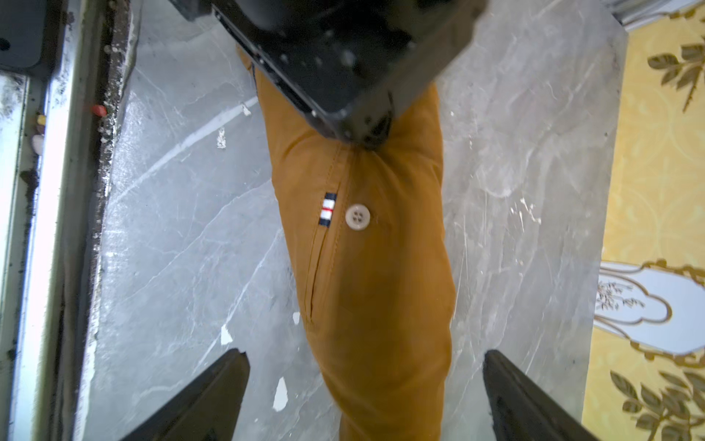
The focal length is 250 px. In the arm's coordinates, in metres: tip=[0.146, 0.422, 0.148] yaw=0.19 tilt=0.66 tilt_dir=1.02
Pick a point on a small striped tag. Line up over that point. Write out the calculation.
Small striped tag: at (329, 208)
Where the gripper would land: (287, 283)
Error right in the picture ≈ 0.003 m
Error up in the picture ≈ 0.057 m
Picture right, in the arm's axes = (cos(yaw), sin(yaw)) = (cos(0.19), sin(0.19)) = (0.982, 0.189)
Picture up, in the arm's axes = (-sin(yaw), cos(yaw)) = (-0.189, 0.982)
Move = error right × picture right + error up × picture up = 0.003 × (0.982, 0.189) + 0.057 × (-0.189, 0.982) = (-0.008, 0.057) m
Target = tip + move = (0.146, 0.422) + (-0.008, 0.057) = (0.138, 0.479) m
Distance to move = √((-0.008)² + 0.057²) = 0.058 m
Lined up before the move (within 0.02 m)? 0.058 ≥ 0.02, so no
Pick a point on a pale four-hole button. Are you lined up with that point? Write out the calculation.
Pale four-hole button: at (358, 217)
Where the gripper would land: (287, 283)
Error right in the picture ≈ 0.016 m
Error up in the picture ≈ 0.053 m
Picture right, in the arm's axes = (cos(yaw), sin(yaw)) = (cos(0.19), sin(0.19)) = (0.982, 0.189)
Picture up, in the arm's axes = (-sin(yaw), cos(yaw)) = (-0.189, 0.982)
Move = error right × picture right + error up × picture up = 0.016 × (0.982, 0.189) + 0.053 × (-0.189, 0.982) = (0.006, 0.055) m
Target = tip + move = (0.146, 0.422) + (0.006, 0.055) = (0.152, 0.477) m
Distance to move = √(0.006² + 0.055²) = 0.055 m
Lined up (within 0.02 m)? 0.055 ≥ 0.02, so no
